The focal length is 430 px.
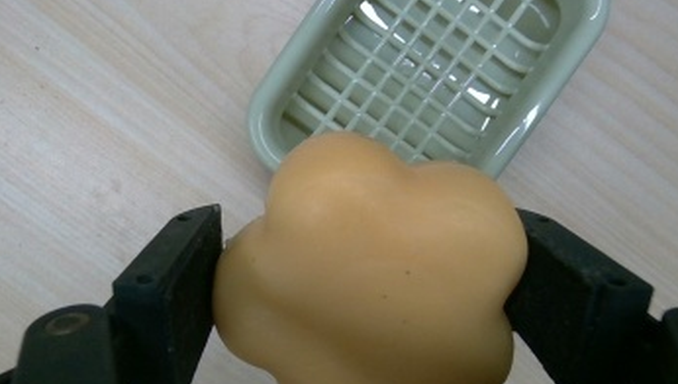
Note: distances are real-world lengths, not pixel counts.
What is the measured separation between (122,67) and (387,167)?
5.89 inches

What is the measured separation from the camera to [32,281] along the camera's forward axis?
0.177 metres

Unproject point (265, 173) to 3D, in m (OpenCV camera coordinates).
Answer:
(-0.031, -0.008, 0.181)

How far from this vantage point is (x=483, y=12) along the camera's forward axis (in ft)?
0.560

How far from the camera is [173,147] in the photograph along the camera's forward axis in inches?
7.04

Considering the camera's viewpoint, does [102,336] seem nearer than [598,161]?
Yes

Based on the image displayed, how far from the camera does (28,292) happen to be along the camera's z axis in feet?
0.581

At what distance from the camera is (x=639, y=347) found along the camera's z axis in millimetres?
68

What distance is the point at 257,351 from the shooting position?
8.1 centimetres

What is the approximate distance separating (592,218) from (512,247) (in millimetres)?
135

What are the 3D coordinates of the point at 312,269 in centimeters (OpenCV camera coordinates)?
(-0.5, 1.3, 7.4)

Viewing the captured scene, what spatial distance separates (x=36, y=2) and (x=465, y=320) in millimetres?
206

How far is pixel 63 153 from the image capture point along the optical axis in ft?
0.579

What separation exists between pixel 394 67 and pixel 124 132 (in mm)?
116

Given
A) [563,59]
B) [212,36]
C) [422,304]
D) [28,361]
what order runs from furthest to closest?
[212,36] → [563,59] → [422,304] → [28,361]

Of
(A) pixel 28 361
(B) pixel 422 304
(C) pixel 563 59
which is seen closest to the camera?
(A) pixel 28 361

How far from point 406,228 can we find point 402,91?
0.362 feet

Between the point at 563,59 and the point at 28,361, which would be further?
the point at 563,59

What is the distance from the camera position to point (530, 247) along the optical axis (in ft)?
0.274

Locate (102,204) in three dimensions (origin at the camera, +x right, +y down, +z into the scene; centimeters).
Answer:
(-10.2, 0.5, 17.8)

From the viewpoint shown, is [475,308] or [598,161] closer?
[475,308]

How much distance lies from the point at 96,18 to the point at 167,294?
161 millimetres

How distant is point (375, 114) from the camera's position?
0.566 ft
